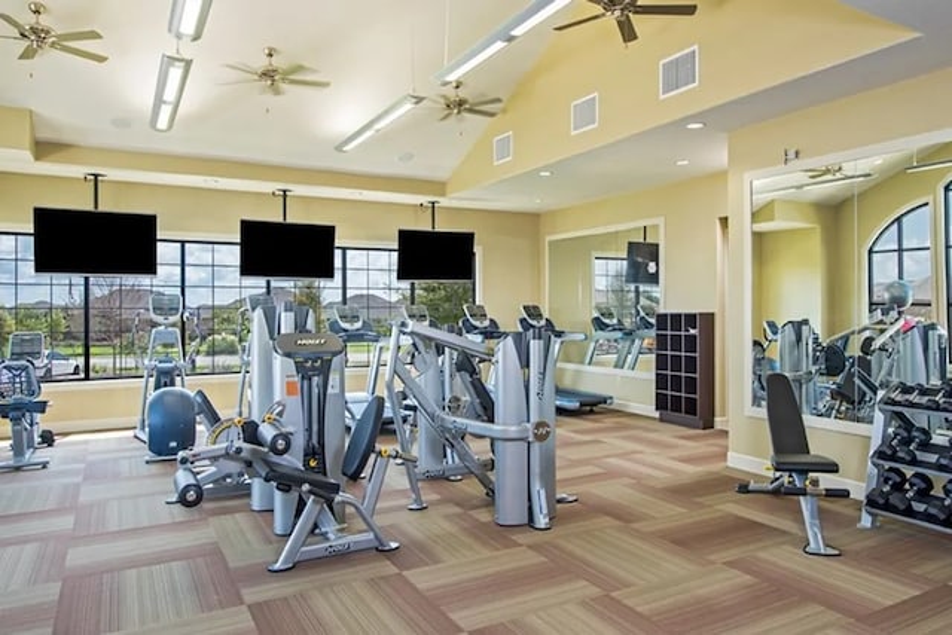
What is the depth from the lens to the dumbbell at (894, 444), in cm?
434.8
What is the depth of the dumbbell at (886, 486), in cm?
435.5
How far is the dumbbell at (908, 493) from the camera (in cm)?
426.2
